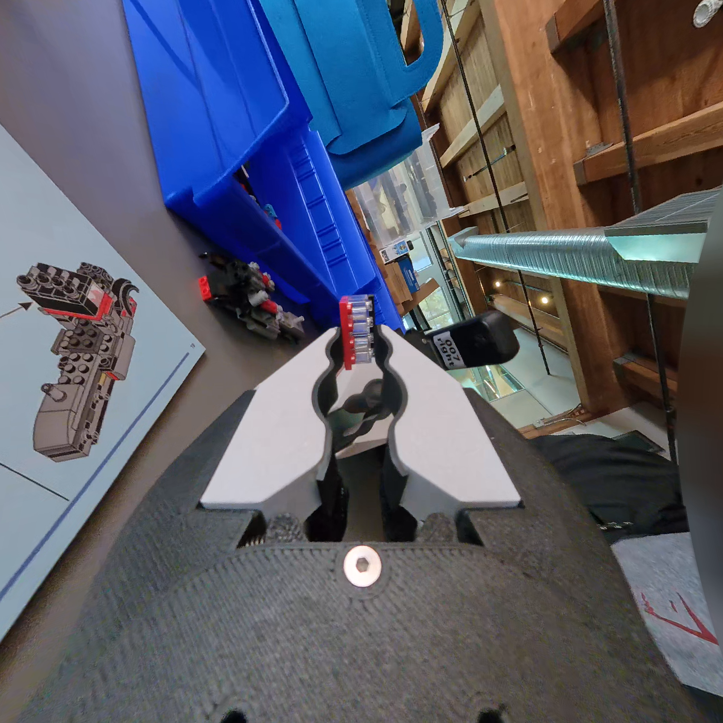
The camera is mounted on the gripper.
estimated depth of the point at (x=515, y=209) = 482.4 centimetres
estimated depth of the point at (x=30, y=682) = 7.2 centimetres
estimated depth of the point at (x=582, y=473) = 33.8 centimetres
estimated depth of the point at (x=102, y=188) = 15.4 centimetres
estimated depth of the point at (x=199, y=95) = 19.7 centimetres
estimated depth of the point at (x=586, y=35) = 279.0 centimetres
